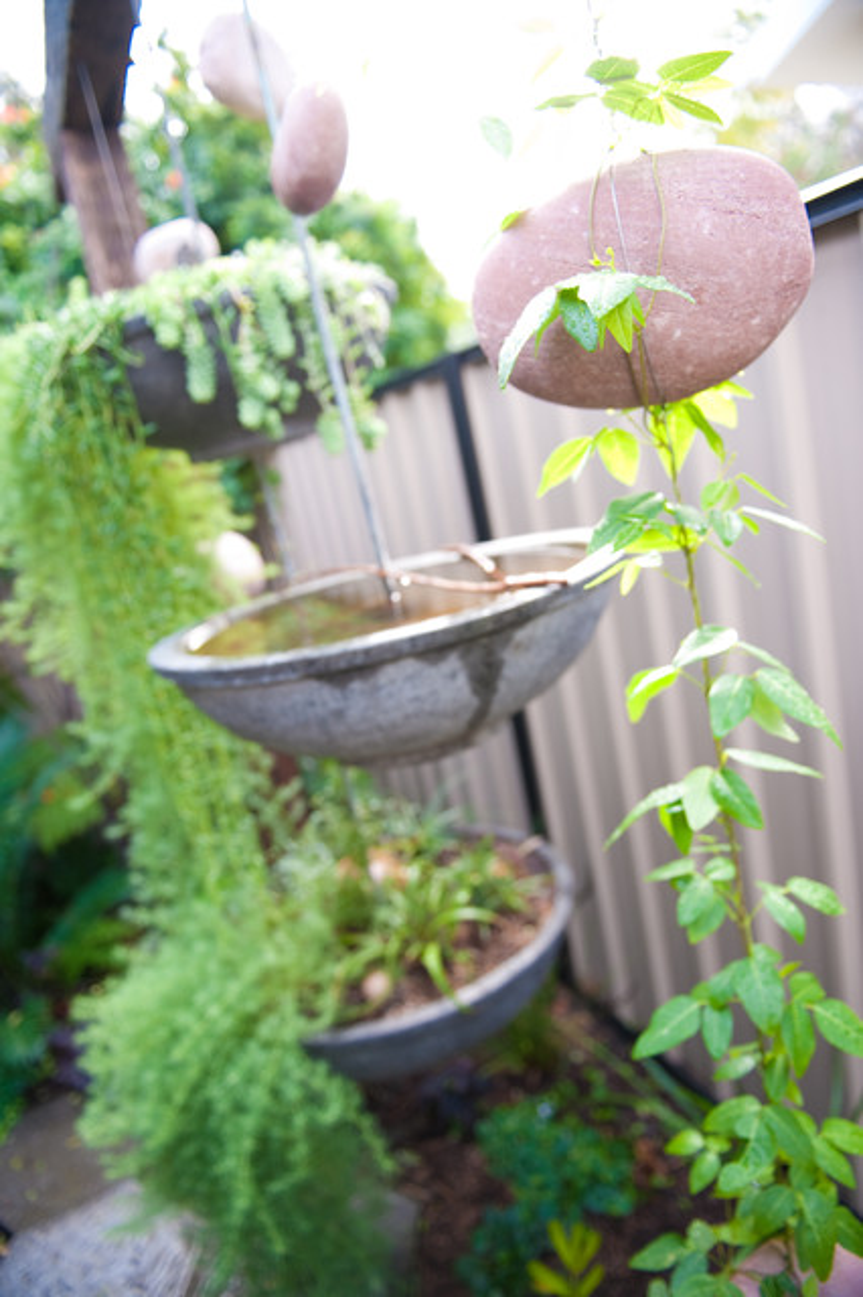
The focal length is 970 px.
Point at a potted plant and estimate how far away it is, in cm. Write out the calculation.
Position in the image: (240, 347)
Opposite edges: (45, 327), (377, 343)
Size in pixels = sqrt((377 - 45)**2 + (343 - 327)**2) = 332 px
True size ~ 33.8 cm
Distance from the camera = focal length * true size / size in pixels = 970 * 33.8 / 332 = 98.8 cm
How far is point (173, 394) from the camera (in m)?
1.009
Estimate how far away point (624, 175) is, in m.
0.578
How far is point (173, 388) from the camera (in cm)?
100.2
